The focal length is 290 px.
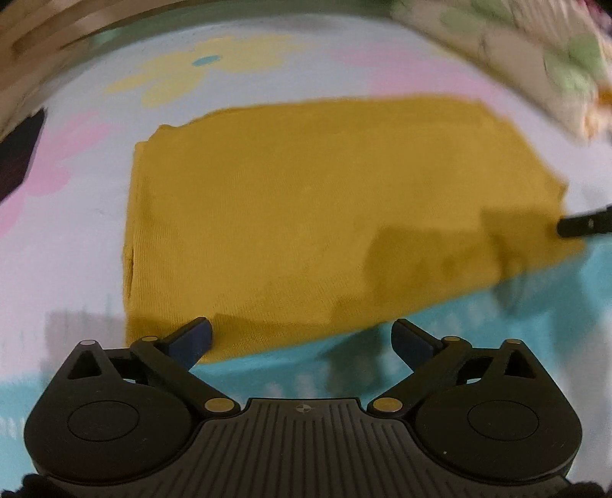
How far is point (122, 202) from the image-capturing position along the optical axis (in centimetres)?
19.4

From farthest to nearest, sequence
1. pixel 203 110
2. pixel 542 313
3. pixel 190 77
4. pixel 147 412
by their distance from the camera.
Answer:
1. pixel 190 77
2. pixel 203 110
3. pixel 542 313
4. pixel 147 412

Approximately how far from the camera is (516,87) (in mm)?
377

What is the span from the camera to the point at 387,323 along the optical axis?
15.0 cm

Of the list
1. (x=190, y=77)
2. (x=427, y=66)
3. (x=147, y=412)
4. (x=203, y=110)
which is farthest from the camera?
(x=427, y=66)

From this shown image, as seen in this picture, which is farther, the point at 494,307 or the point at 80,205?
the point at 80,205

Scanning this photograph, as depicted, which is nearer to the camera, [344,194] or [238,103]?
[344,194]

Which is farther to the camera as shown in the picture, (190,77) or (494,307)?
(190,77)

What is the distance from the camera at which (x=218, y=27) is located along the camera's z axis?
18.09 inches

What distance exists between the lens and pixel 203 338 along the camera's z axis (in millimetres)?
124

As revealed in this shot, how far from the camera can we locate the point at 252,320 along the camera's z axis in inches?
5.84

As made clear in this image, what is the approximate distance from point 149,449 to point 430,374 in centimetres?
7.6

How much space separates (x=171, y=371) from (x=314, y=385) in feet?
0.261

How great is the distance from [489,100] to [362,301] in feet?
1.343

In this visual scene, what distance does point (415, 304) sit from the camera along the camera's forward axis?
0.156 m

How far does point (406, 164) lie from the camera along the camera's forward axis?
0.209m

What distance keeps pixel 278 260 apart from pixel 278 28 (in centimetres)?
54.9

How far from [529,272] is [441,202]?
0.297 ft

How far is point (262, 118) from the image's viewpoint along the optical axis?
244 mm

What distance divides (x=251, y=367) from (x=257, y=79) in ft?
1.065

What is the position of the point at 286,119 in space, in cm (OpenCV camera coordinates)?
(-1.5, -12.9, 24.2)

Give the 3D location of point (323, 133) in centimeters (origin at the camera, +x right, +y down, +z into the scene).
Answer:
(1.7, -10.7, 22.9)

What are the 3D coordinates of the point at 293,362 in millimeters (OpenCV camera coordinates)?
(-5, 52, 139)
